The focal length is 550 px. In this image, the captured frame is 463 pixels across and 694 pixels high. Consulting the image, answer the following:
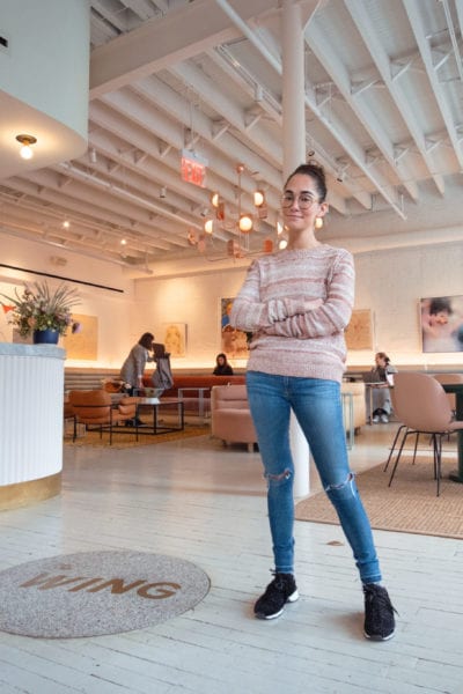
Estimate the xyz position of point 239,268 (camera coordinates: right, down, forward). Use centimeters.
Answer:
(19, -199, 1402)

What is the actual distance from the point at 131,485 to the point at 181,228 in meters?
9.75

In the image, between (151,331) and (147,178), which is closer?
(147,178)

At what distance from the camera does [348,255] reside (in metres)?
1.88

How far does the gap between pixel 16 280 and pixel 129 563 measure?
1128cm

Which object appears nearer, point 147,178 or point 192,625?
point 192,625

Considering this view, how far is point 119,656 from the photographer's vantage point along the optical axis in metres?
1.63

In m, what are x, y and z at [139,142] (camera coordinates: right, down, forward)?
(-1.39, -3.08, 8.29)

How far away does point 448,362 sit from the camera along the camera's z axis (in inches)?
440

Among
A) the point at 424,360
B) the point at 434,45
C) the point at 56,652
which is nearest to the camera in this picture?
the point at 56,652

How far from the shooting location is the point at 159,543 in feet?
9.19

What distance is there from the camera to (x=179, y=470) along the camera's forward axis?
5.16 m

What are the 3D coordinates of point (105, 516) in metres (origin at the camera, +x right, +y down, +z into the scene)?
(-0.78, 1.05, 3.41)

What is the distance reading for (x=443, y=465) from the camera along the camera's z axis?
206 inches

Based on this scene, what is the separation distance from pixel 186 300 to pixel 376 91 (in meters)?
8.19

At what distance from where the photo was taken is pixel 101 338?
14.9 m

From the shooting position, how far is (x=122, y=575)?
7.56ft

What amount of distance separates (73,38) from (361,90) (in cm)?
379

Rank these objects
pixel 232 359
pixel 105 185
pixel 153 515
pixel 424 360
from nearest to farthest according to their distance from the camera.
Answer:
pixel 153 515 < pixel 105 185 < pixel 424 360 < pixel 232 359

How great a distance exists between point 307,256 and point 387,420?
32.4ft

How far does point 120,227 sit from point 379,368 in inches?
273

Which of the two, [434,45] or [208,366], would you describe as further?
[208,366]

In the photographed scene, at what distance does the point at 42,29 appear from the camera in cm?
464
